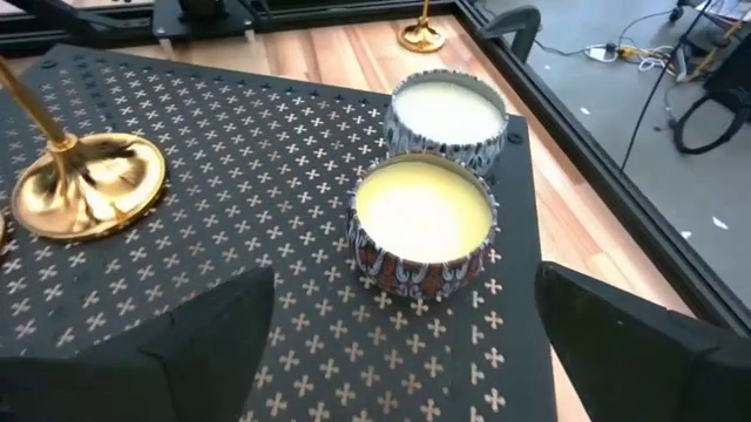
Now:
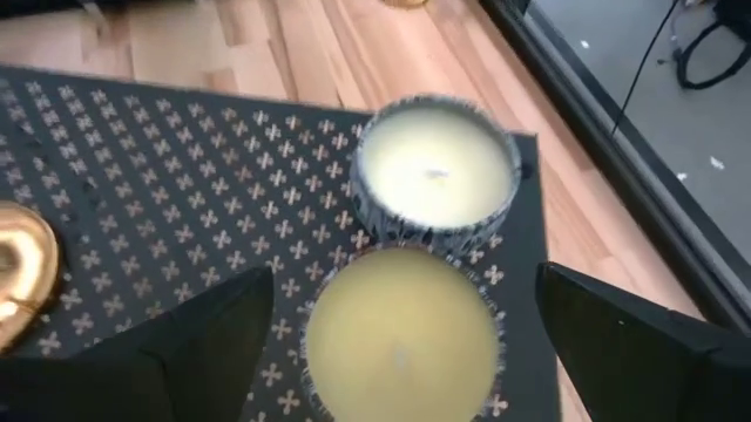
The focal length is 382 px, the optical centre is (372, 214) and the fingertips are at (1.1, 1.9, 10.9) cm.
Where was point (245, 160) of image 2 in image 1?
[286, 127]
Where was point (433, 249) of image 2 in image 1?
[446, 155]
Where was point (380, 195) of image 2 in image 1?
[405, 126]
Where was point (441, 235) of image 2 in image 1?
[452, 149]
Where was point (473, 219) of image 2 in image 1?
[475, 142]
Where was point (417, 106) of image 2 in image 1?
[434, 78]
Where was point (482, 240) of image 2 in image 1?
[482, 164]
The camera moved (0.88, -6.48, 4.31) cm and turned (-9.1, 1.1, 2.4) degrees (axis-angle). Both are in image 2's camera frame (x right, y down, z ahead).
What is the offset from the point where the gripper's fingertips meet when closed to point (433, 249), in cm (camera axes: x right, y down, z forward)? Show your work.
In image 1: (446, 155)
Lens distortion: small
Without the rotation = (446, 155) rotated by (9.1, -1.1, -2.4) degrees = (437, 88)
Shift in y = 88 − 249 = -161 px
Pixels from centre = 88 − 214 = -126 px
Depth = (focal length × move down − pixels from centre × move ahead) / shift = (382 × (-6.48) − (-126) × 4.31) / (-161) = (-2475.36 − (-543.06)) / (-161) = -1932.3 / (-161) = 12.0 cm
Right of the camera = (x − centre x) × depth / focal length = (433 − 372) × 12.0 / 382 = 1.9 cm
Down from the camera = (y − centre y) × depth / focal length = (249 − 214) × 12.0 / 382 = 1.1 cm
From the fingertips = (right, down, depth) − fingertips = (1.9, 1.1, 12.0) − (1.1, 1.9, 10.9) = (0.8, -0.8, 1.1) cm
Between the fingers? maybe
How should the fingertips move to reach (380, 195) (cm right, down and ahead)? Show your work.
In image 1: (405, 126)
Lens distortion: small
Without the rotation = (405, 126) rotated by (9.1, -1.1, -2.4) degrees = (394, 58)
Shift in y = 58 − 195 = -137 px
Pixels from centre = 58 − 214 = -156 px
Depth = (focal length × move down − pixels from centre × move ahead) / shift = (382 × (-6.48) − (-156) × 4.31) / (-137) = (-2475.36 − (-672.36)) / (-137) = -1803 / (-137) = 13.2 cm
Right of the camera = (x − centre x) × depth / focal length = (380 − 372) × 13.2 / 382 = 0.3 cm
Down from the camera = (y − centre y) × depth / focal length = (195 − 214) × 13.2 / 382 = -0.7 cm
From the fingertips = (right, down, depth) − fingertips = (0.3, -0.7, 13.2) − (1.1, 1.9, 10.9) = (-0.8, -2.6, 2.3) cm
Between the fingers? no
